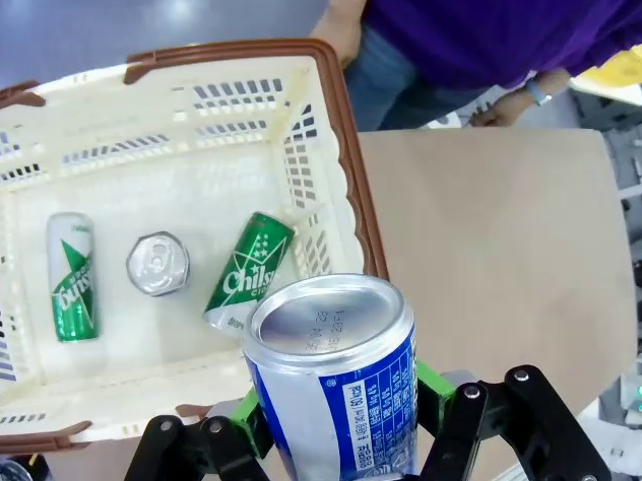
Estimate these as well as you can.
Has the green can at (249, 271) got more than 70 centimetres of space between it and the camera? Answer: No.
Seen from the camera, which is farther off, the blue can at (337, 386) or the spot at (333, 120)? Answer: It would be the spot at (333, 120).
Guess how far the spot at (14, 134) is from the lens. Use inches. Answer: Looks like 9.0 inches.
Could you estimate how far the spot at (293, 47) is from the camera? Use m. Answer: I'd say 0.253 metres.
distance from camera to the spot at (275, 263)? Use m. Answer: I'd estimate 0.386 metres.
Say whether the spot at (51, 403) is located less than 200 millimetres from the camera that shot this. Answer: No.
